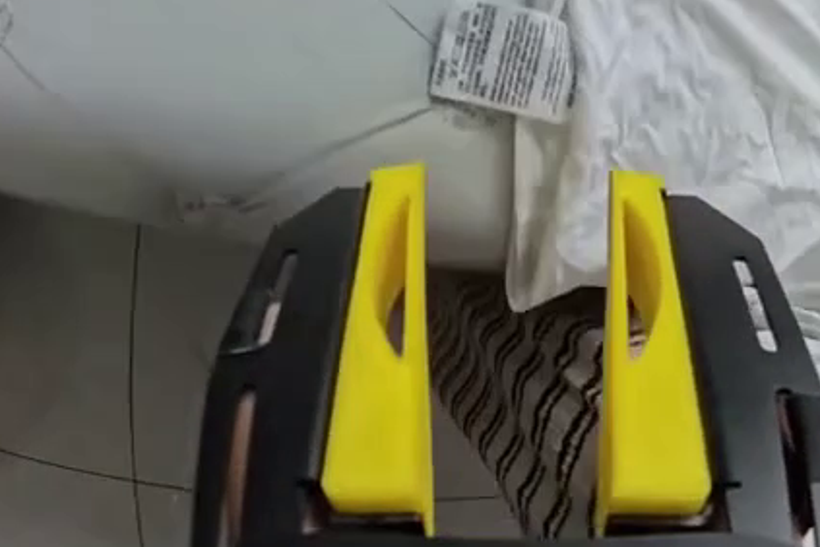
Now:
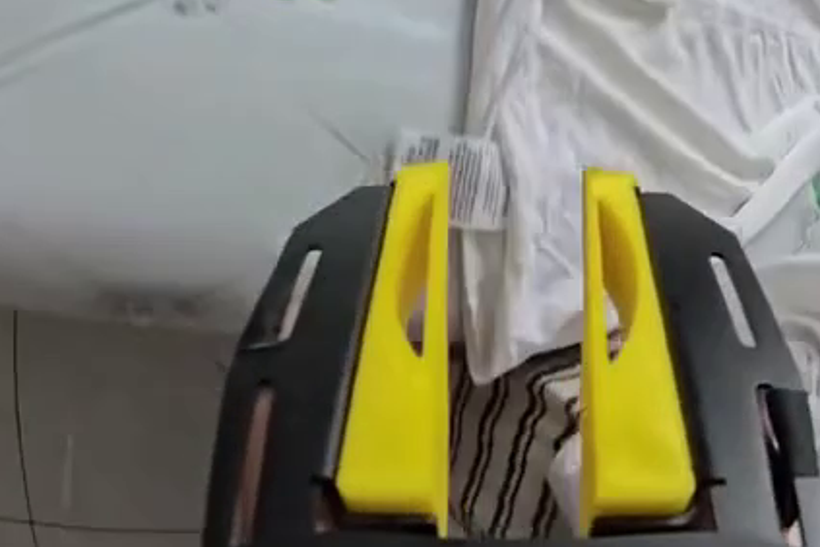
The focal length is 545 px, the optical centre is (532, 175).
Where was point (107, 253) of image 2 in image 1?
[158, 134]
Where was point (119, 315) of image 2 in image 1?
[172, 207]
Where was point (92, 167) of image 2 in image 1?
[146, 46]
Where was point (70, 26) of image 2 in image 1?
out of view
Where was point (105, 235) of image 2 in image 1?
[156, 116]
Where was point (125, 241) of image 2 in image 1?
[176, 122]
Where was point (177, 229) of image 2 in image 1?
[229, 110]
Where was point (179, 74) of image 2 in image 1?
out of view
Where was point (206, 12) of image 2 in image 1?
out of view
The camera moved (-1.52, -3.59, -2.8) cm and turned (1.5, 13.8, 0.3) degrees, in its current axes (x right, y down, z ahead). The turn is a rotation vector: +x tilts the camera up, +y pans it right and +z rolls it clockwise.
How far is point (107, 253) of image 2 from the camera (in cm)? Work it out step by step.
In image 1: (158, 134)
Lens distortion: too large to triangulate
Depth by eye ≈ 15.3 cm
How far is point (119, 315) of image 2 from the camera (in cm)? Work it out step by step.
In image 1: (172, 207)
Lens distortion: too large to triangulate
Depth by eye ≈ 16.7 cm
